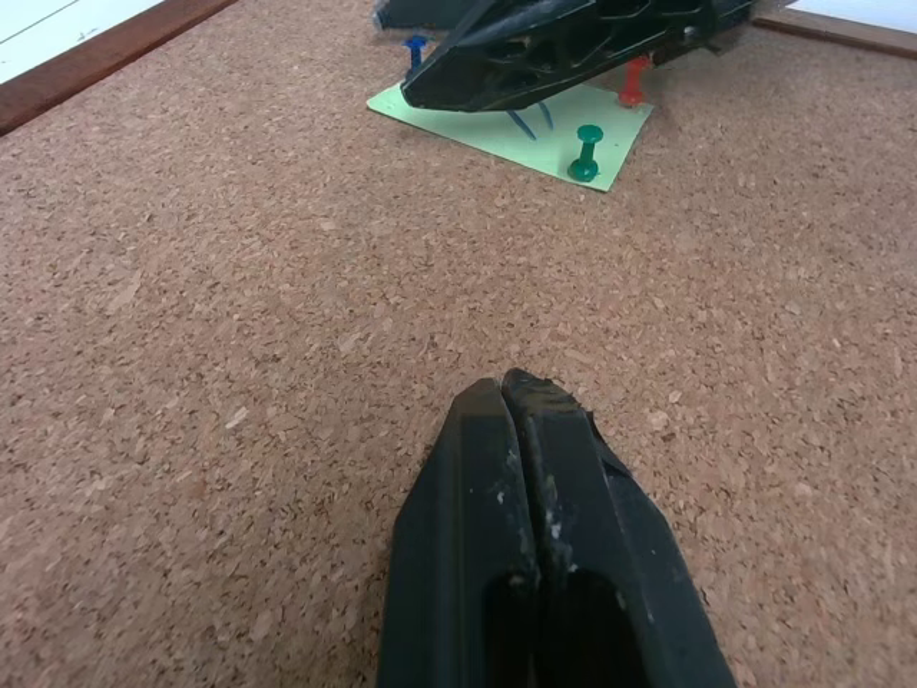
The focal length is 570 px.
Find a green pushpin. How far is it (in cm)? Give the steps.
Position in the image: (583, 168)
Edges: (580, 181), (594, 124)
Size in the image = sqrt((594 - 580)^2 + (181 - 124)^2) = 59 px
Physical size ≈ 1.5 cm
Depth = focal length * physical size / size in the image = 570 * 1.5 / 59 = 14.5 cm
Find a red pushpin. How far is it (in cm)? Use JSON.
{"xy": [632, 96], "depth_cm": 17.2}
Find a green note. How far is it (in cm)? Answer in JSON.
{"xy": [489, 132], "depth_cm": 16.2}
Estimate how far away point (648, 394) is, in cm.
10.9
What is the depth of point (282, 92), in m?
0.171
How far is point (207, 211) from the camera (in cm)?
13.5
